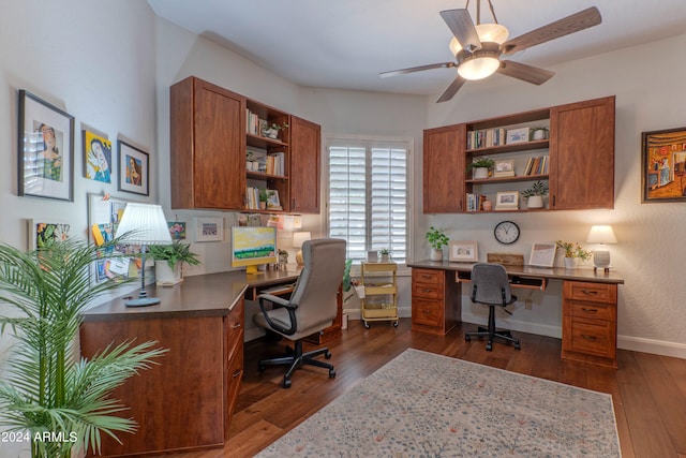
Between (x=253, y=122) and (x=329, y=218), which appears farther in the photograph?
(x=329, y=218)

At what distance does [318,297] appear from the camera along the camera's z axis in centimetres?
262

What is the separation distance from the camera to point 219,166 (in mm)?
2855

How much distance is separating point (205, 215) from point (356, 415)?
2.23m

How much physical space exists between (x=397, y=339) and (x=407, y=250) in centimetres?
127

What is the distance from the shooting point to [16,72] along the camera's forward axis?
138 centimetres

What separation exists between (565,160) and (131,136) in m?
3.99

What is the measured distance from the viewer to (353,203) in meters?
4.28

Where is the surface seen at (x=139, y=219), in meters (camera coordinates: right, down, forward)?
(-1.18, -0.06, 1.87)

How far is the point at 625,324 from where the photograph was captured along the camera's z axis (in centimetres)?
336

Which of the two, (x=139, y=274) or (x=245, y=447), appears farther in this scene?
(x=139, y=274)

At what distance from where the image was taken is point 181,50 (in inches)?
117

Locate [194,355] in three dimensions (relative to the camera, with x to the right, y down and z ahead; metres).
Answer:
(-0.82, 0.70, 1.78)

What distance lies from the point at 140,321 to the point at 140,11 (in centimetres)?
241

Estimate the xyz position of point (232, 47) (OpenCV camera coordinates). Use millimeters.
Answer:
(-1147, -1874, 3326)

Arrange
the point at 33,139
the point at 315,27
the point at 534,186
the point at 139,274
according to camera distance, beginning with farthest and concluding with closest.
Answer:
1. the point at 534,186
2. the point at 315,27
3. the point at 139,274
4. the point at 33,139

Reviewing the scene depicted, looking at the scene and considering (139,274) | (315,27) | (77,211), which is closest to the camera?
(77,211)

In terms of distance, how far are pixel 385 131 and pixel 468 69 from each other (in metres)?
2.31

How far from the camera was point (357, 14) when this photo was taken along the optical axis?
110 inches

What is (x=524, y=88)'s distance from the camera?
12.6 feet

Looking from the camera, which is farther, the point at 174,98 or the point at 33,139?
the point at 174,98

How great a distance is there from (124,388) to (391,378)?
6.20 ft

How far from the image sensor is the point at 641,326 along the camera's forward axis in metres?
3.29
